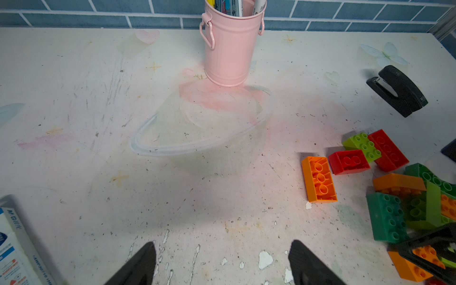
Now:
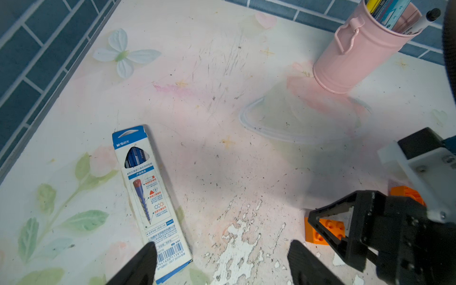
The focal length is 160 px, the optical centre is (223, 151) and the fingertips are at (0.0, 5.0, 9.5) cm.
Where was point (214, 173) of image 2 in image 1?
[106, 220]
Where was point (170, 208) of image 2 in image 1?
out of view
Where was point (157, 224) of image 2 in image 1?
out of view
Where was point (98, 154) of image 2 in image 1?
out of view
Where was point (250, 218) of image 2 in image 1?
[157, 256]
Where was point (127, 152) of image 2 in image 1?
out of view
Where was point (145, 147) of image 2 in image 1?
[2, 226]
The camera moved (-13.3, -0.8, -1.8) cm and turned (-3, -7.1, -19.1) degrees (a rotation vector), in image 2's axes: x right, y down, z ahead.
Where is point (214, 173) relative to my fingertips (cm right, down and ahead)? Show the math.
Same point in image 1: (106, 220)
Lens distortion: small
Corrected for the turn = (106, 220) rotated by (3, 7.1, 19.1) degrees = (122, 171)
Disparity in x = 122 − 214 = -92 px
Pixels from centre = 122 − 223 = -101 px
Depth = (focal length × move right − pixels from centre × move ahead) ÷ disparity = (160 × (-13.3) − (-101) × (-1.8)) ÷ (-92) = (-2128 − 181.8) ÷ (-92) = -2309.8 ÷ (-92) = 25.1 cm
Right of the camera ≈ -1.3 cm
Down from the camera ≈ 3.2 cm
From the fingertips = (right, down, depth) − fingertips = (-1.3, 3.2, 25.1) − (0.0, 5.0, 9.5) = (-1.3, -1.8, 15.6) cm
If I closed now, would that point be between the fingertips? no
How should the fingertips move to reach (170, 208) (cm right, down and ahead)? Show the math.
Same point in image 1: out of view, so can't triangulate
Depth ≈ 21.6 cm
Right of the camera ≈ -7.0 cm
Down from the camera ≈ 7.1 cm
From the fingertips = (right, down, depth) − fingertips = (-7.0, 7.1, 21.6) − (0.0, 5.0, 9.5) = (-7.0, 2.1, 12.1) cm
If I closed now, would that point be between the fingertips? no
